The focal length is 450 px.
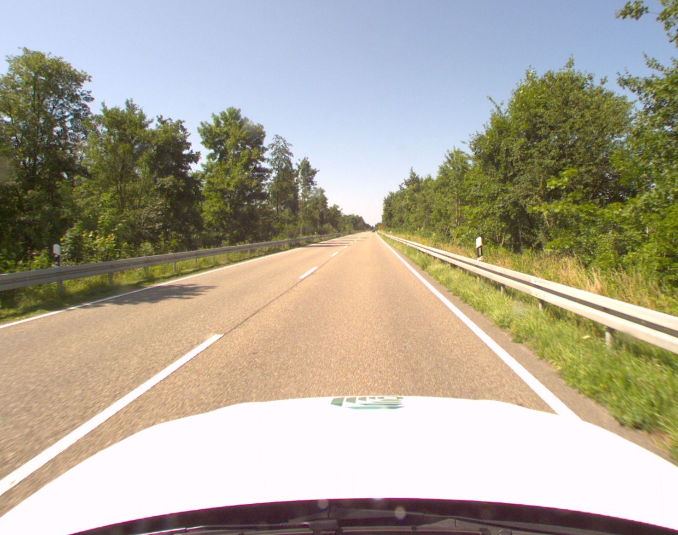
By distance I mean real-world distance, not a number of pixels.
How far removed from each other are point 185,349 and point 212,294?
5.18m

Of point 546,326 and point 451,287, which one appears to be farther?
point 451,287

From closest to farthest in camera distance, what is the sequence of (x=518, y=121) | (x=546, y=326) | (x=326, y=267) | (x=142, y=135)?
(x=546, y=326)
(x=326, y=267)
(x=518, y=121)
(x=142, y=135)

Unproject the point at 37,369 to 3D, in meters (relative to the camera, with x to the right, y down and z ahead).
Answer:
(-3.38, 1.11, 5.35)

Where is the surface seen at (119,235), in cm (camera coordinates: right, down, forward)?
(-1000, -152, 2099)

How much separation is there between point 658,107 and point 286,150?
2168 inches

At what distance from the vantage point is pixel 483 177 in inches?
990

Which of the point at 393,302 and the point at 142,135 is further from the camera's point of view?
the point at 142,135

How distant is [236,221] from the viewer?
134ft

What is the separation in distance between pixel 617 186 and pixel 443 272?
11.5 metres

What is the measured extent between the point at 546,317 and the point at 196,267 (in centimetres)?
1454

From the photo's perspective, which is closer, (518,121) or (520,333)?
(520,333)

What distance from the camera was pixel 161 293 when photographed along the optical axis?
37.5 ft

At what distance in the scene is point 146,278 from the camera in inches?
566

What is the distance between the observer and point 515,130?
20660 millimetres

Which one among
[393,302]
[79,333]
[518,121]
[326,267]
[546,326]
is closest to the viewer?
[546,326]

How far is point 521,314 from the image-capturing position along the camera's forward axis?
6.64m

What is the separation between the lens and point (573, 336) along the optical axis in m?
4.94

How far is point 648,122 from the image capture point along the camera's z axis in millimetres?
8525

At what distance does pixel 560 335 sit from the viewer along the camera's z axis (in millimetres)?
5263

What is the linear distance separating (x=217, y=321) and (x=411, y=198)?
50.5 m

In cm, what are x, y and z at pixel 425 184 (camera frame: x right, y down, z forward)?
(1101, -1035, 5498)

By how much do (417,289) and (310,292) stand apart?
8.76 ft
